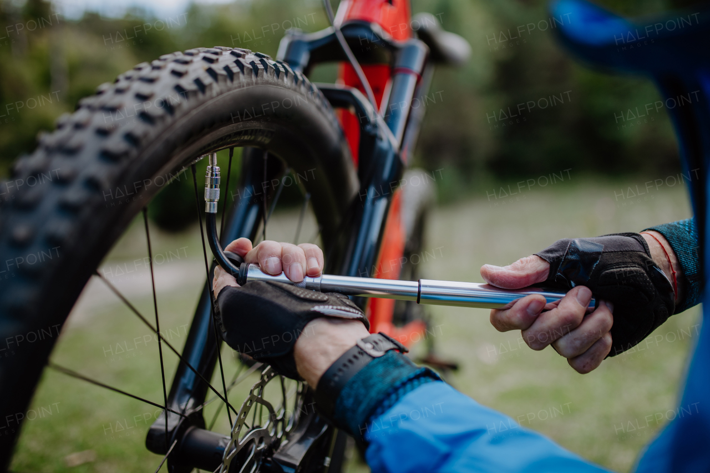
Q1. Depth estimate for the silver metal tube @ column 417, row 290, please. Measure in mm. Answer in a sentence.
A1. Its depth is about 507 mm.

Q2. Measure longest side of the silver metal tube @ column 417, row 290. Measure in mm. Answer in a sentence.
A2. I'd say 317 mm.

